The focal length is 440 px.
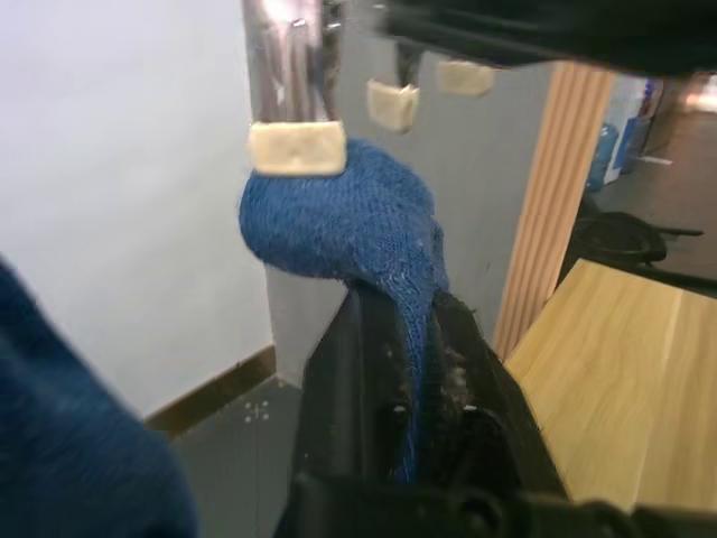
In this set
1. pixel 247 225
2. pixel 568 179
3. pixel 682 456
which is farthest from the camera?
pixel 568 179

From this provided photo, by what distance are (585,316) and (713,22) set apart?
0.333 m

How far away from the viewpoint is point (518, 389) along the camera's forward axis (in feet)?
0.238

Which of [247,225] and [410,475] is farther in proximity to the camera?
[247,225]

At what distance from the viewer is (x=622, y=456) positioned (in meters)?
0.257

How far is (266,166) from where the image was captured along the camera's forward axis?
9.8cm

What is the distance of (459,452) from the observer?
0.065 m

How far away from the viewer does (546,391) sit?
0.996 feet

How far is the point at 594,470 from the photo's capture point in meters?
0.251

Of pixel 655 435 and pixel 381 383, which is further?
pixel 655 435

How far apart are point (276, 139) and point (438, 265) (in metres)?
0.044

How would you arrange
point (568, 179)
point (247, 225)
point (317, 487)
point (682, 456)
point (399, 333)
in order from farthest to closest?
point (568, 179)
point (682, 456)
point (247, 225)
point (399, 333)
point (317, 487)

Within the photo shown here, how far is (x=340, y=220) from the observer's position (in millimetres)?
92

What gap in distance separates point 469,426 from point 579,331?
1.114ft

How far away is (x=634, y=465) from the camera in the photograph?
0.252 meters

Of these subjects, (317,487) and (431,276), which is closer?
(317,487)

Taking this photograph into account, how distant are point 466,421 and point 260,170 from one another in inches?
2.64

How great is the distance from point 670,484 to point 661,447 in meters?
0.026

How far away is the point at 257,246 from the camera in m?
0.101

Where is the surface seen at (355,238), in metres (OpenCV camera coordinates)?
(0.000, -0.006, 0.090)

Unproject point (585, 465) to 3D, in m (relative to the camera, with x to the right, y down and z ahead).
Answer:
(0.133, 0.113, 0.254)

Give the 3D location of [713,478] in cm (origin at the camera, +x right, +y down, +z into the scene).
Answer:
(19.7, 11.5, 24.1)

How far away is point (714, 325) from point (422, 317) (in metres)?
0.386
